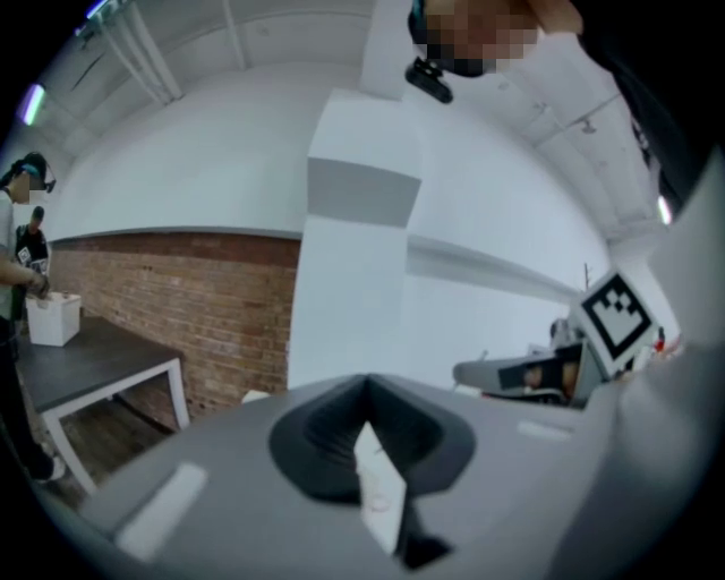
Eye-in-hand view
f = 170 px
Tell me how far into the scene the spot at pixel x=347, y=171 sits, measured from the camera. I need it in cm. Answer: 51.5 centimetres
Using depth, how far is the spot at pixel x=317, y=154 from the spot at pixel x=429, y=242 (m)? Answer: 0.600 metres
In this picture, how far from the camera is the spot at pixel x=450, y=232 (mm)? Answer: 734 millimetres
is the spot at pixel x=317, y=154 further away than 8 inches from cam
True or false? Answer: True
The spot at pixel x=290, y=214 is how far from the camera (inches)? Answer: 26.0 inches
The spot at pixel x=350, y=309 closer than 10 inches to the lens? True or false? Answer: False
